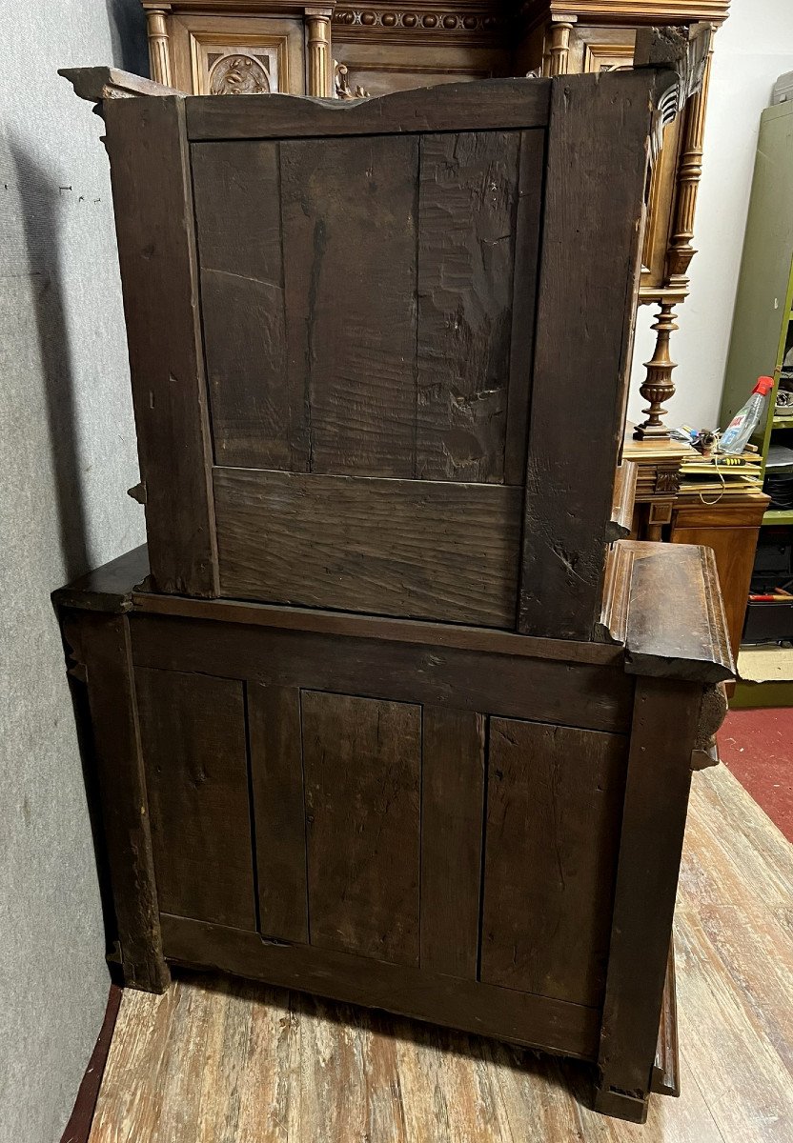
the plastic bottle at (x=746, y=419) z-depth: 3.7 m.
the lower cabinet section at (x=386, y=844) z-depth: 2.1 m.
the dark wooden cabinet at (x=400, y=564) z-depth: 1.9 m.
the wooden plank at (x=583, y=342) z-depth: 1.7 m.
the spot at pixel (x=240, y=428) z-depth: 1.9 m.
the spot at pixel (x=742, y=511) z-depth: 3.5 m.
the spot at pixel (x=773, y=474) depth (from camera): 3.8 m.
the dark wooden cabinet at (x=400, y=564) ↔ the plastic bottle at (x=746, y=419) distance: 2.2 m.
